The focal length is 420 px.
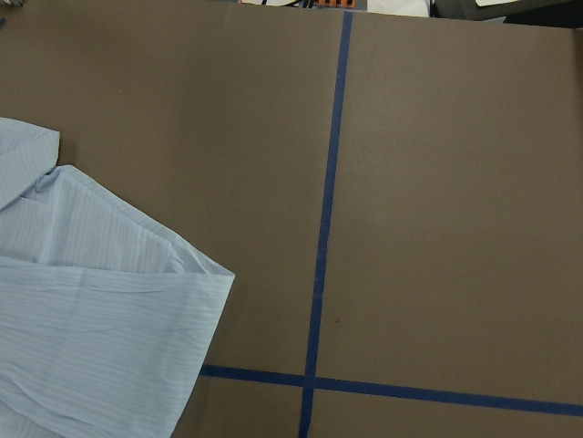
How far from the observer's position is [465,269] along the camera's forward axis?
40.9 centimetres

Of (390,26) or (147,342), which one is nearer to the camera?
(147,342)

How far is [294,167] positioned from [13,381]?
13.05 inches

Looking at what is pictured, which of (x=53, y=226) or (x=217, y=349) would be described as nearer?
(x=217, y=349)

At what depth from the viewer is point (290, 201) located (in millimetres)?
428

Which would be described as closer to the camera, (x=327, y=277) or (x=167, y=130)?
(x=327, y=277)

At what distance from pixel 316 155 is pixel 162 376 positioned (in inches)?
10.16

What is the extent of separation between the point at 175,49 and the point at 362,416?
42.5 centimetres

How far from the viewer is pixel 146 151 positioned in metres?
0.443

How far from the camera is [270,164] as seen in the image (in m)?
0.438

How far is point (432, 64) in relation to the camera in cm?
46.2

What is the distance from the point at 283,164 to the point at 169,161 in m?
0.119

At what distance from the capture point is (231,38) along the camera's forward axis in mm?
474

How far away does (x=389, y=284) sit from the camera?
0.407 meters

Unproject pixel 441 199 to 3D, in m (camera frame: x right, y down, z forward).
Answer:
(0.150, -0.018, 0.426)

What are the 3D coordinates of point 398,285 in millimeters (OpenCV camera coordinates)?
(102, 65, 406)

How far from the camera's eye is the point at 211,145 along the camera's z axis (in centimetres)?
44.4
